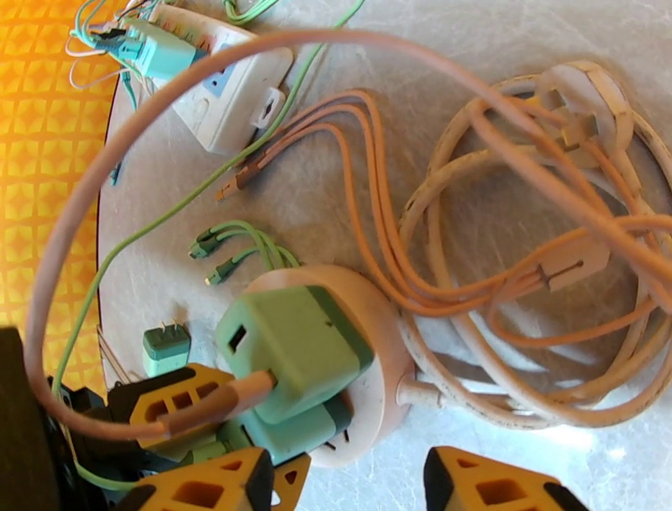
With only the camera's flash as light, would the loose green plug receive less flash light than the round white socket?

yes

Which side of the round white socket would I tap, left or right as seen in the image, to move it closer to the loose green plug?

right

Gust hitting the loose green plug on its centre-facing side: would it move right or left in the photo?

left

